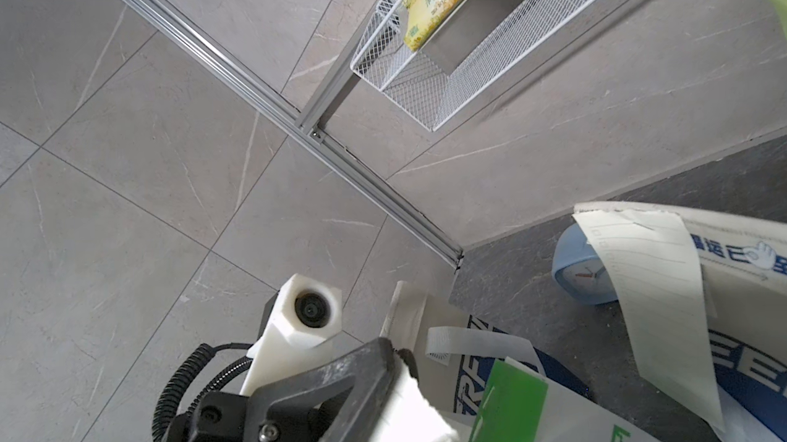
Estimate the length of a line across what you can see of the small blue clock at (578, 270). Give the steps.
Real span ≈ 9.7 cm
Opposite edges: (559, 240), (599, 304)
Apparent span = √((599 − 559)² + (304 − 240)²) = 75 px
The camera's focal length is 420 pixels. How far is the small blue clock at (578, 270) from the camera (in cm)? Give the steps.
Distance from the camera = focal length × real span ÷ apparent span = 420 × 9.7 ÷ 75 = 54.3 cm
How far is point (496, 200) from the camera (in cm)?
81.8
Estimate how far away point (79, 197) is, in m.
0.614
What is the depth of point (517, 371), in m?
0.230
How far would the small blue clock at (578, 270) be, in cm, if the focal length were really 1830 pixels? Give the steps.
Distance from the camera = focal length × real span ÷ apparent span = 1830 × 9.7 ÷ 75 = 236.7 cm
